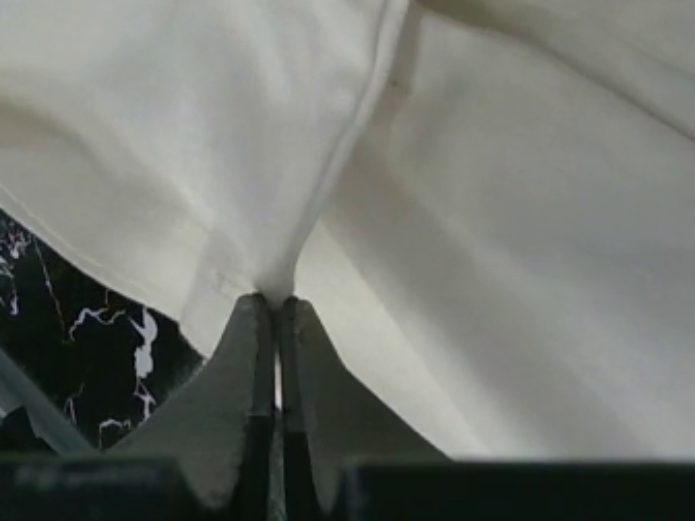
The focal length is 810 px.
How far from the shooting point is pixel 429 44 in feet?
0.496

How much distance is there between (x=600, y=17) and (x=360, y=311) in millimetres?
86

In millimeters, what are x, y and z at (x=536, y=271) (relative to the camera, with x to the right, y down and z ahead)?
(37, 2, 161)

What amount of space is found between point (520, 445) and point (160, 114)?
0.351ft

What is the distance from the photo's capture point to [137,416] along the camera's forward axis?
28.5 cm

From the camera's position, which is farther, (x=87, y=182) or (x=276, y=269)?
(x=87, y=182)

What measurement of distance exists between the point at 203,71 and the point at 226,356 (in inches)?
3.18

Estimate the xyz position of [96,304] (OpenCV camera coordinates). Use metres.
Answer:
(-0.086, 0.015, 0.274)

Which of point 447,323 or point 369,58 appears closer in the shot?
point 369,58

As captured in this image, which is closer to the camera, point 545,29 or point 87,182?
point 545,29

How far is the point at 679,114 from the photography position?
0.452ft

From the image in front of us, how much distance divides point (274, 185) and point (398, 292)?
0.039m

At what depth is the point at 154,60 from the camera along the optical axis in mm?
177

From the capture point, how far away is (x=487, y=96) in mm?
151

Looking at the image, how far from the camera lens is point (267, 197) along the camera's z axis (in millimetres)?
162

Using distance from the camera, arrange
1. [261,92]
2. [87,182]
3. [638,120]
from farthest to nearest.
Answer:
[87,182]
[261,92]
[638,120]

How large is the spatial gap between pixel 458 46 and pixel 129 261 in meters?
0.103

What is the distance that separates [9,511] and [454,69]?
0.133m

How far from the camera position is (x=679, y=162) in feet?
0.461

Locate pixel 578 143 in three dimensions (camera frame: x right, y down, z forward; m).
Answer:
(0.041, -0.021, 0.147)

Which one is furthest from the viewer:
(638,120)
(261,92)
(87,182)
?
(87,182)

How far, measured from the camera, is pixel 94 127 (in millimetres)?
195

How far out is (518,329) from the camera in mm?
168
